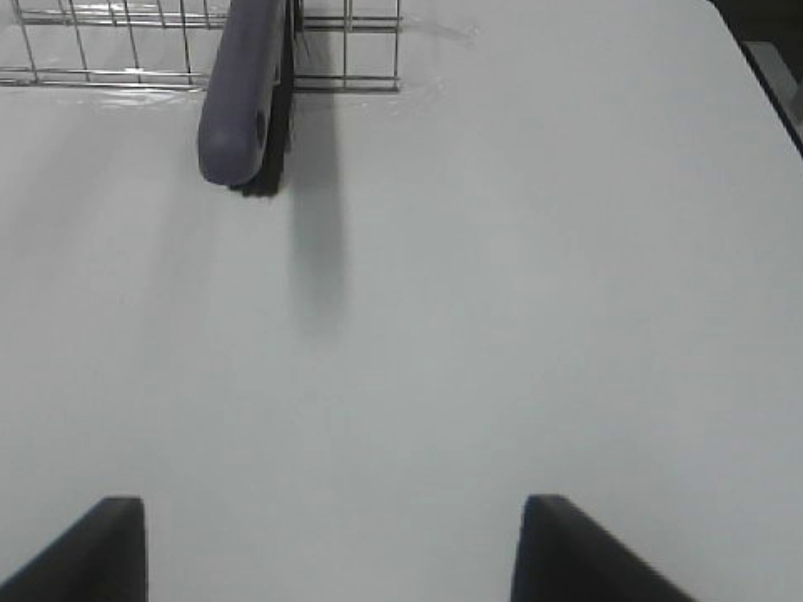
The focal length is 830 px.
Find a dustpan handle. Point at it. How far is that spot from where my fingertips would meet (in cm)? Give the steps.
Where the fingertips would meet: pixel (332, 557), depth: about 12.0 cm
Dustpan handle: pixel (232, 135), depth: about 34.8 cm
Forward = object depth - fingertip depth = 34.8 - 12.0 = 22.8 cm
Right of the fingertips: about -4.1 cm
Down from the fingertips: about -11.7 cm
Straight-line distance = sqrt(forward^2 + right^2 + down^2) = sqrt(22.8^2 + (-4.1)^2 + (-11.7)^2) = 26.0 cm
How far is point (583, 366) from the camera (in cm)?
44.7
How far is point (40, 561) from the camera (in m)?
0.095
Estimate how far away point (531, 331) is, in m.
0.461
